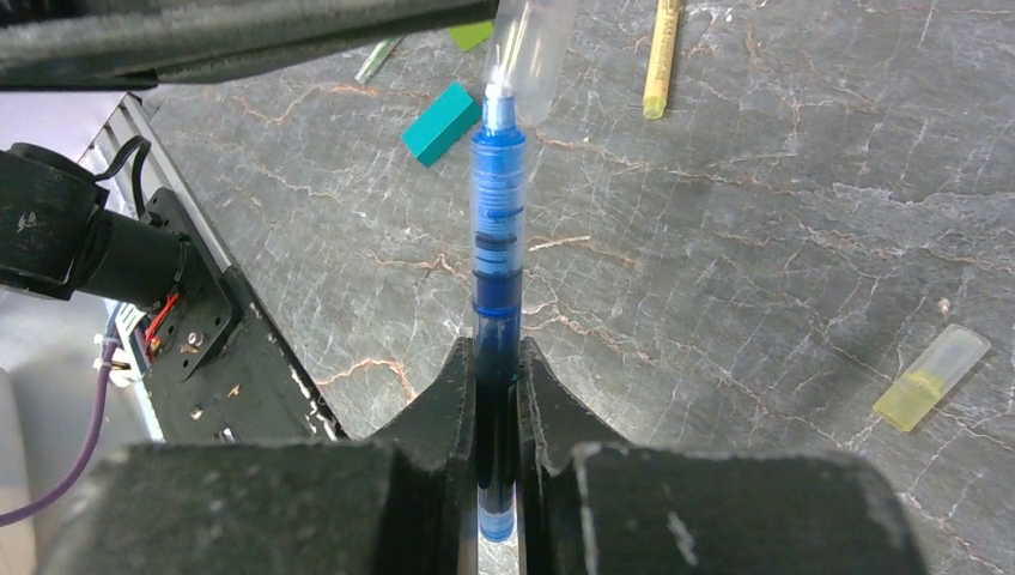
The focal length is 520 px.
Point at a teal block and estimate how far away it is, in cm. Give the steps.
Location: (453, 113)
Edge pixels: (412, 154), (469, 97)
Apparent span = √((469 − 412)² + (154 − 97)²) = 81 px
True span ≈ 4.8 cm
Depth = focal length × true span ÷ apparent span = 520 × 4.8 ÷ 81 = 30.8 cm
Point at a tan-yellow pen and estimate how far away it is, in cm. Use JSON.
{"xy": [664, 60], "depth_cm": 25.5}
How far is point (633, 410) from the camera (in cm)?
22.3
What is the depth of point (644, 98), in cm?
25.4
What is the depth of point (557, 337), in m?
0.250
